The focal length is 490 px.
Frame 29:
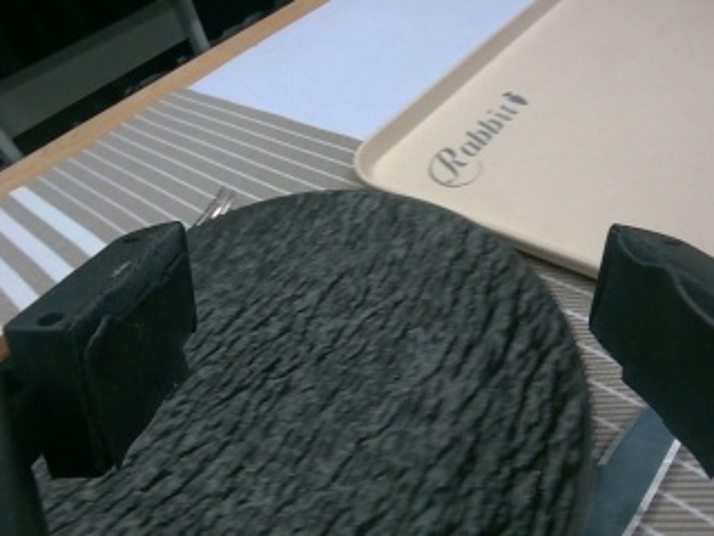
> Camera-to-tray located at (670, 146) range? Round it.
25 centimeters
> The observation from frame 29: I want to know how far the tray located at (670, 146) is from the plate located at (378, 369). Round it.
20 centimeters
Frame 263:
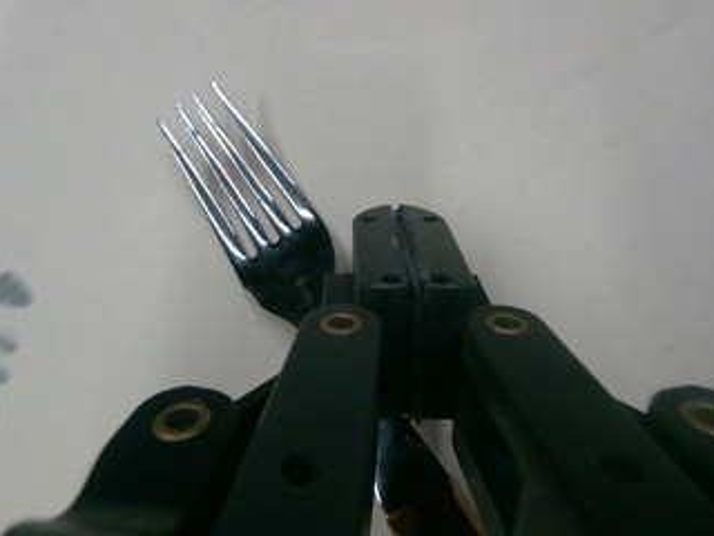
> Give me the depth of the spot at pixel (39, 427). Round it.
12 centimeters
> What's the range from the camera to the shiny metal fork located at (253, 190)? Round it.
13 centimeters
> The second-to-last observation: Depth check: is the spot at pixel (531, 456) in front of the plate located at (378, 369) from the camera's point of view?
Yes
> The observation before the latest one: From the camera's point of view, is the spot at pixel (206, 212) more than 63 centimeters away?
No
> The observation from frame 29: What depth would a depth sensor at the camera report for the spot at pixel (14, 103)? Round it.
146 centimeters
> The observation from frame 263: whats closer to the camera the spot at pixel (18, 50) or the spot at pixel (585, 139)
The spot at pixel (585, 139)
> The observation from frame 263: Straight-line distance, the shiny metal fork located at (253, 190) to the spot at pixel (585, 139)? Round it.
8 centimeters
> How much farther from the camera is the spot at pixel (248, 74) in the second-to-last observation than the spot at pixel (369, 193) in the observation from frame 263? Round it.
31 centimeters
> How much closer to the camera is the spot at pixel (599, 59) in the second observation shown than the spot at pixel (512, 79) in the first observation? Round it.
21 centimeters
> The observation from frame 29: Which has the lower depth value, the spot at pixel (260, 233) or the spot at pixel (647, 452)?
The spot at pixel (647, 452)
